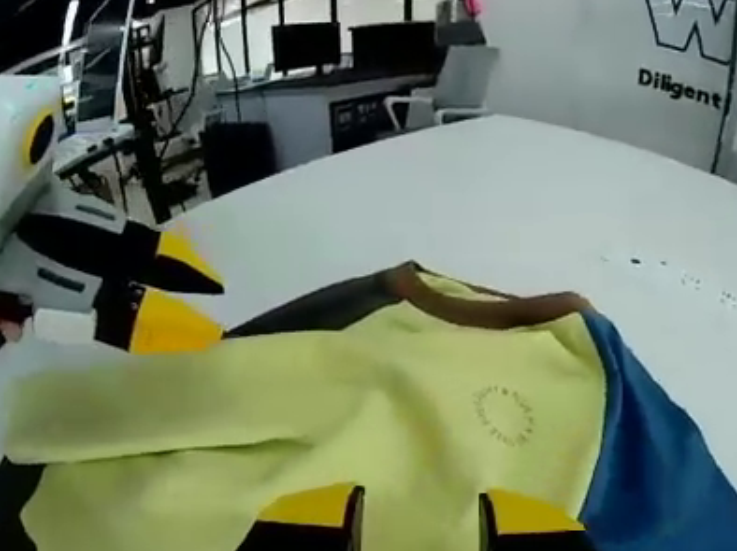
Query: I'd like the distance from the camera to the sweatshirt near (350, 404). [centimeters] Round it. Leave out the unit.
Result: 19
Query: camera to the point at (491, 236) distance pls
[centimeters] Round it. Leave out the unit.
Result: 36
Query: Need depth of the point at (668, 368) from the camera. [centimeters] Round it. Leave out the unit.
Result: 20
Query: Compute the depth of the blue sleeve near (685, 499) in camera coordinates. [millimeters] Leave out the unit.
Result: 120
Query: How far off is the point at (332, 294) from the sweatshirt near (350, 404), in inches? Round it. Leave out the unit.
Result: 4
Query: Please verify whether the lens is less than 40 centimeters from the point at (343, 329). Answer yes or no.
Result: yes
